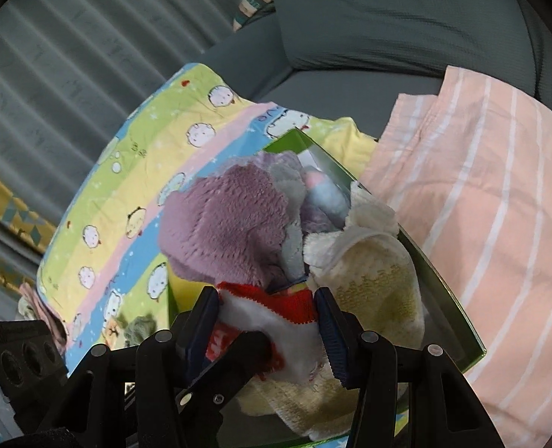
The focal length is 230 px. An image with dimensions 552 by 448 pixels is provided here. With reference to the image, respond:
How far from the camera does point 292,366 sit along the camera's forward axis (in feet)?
0.324

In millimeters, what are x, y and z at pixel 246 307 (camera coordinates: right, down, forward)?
(-14, 40, 106)

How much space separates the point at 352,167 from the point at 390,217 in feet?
0.555

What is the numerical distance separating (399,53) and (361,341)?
513 mm

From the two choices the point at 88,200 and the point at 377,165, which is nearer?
the point at 377,165

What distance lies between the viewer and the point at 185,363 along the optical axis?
0.065 m

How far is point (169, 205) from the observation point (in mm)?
127

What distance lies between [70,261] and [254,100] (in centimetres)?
77.4

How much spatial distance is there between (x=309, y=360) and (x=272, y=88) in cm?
72.6

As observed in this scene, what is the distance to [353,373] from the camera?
6.2cm

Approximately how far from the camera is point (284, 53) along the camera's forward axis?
604 millimetres

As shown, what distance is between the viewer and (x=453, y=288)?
0.142m

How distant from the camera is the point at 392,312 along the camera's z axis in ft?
0.402

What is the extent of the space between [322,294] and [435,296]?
80 mm

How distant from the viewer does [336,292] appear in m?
0.124

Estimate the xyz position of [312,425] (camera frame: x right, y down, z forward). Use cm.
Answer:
(2.3, 11.9, 9.7)

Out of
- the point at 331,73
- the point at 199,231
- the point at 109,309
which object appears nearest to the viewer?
the point at 199,231

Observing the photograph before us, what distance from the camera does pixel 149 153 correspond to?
552mm

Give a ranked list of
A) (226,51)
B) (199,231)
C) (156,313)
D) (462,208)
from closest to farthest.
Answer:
(199,231) < (462,208) < (156,313) < (226,51)

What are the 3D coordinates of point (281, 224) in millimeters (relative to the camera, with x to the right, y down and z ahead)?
(3, 0, 137)

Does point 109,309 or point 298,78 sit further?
point 298,78

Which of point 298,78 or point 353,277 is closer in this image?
point 353,277

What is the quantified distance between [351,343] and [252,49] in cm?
77.8
